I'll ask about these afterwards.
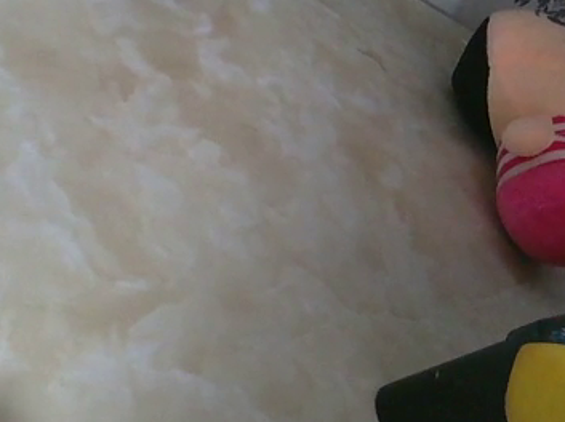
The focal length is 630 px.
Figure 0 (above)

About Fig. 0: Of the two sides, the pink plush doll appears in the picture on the right.
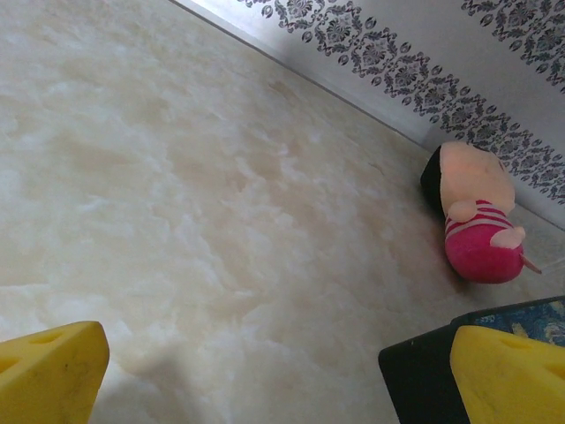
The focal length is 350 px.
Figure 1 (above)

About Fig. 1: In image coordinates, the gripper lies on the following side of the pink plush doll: left.
